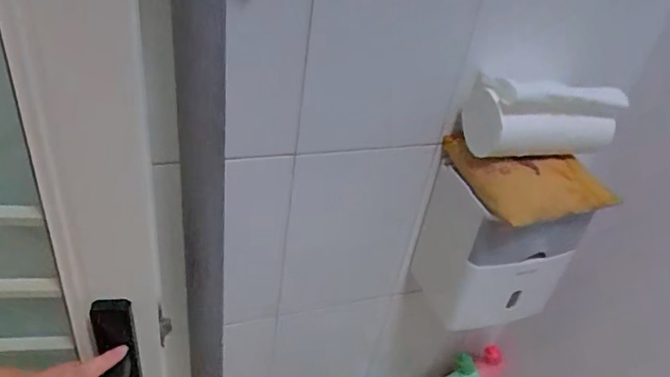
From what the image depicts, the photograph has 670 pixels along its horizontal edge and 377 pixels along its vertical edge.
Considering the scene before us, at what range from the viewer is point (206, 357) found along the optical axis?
726 mm

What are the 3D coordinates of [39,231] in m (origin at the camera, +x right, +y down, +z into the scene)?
(-0.236, 0.034, 0.415)

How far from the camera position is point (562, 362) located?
1.01 m

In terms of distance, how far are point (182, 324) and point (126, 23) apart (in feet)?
1.62

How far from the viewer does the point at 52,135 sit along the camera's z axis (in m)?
0.36

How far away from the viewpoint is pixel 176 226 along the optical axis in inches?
25.14

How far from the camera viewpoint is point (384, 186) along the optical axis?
741 millimetres

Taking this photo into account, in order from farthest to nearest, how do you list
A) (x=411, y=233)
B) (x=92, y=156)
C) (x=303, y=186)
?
(x=411, y=233) → (x=303, y=186) → (x=92, y=156)

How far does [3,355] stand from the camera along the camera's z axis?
0.49 m

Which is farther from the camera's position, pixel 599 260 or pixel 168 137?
pixel 599 260

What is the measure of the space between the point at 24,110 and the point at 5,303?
0.20m

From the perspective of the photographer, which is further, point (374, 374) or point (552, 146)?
point (374, 374)

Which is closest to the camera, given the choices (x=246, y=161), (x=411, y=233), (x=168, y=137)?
(x=168, y=137)

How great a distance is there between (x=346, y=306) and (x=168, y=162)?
1.345 feet

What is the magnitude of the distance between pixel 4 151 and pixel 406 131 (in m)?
0.47

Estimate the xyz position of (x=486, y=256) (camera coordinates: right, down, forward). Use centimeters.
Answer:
(19.6, 8.8, 67.0)

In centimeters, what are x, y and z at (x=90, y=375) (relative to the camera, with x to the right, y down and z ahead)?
(-20.8, 15.9, 44.1)

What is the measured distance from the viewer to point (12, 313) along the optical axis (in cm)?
46.7

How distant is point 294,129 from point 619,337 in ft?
2.47

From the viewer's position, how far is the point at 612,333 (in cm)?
96.1

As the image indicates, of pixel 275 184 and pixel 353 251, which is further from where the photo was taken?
pixel 353 251

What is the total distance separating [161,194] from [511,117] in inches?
16.78

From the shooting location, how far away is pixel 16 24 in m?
0.31
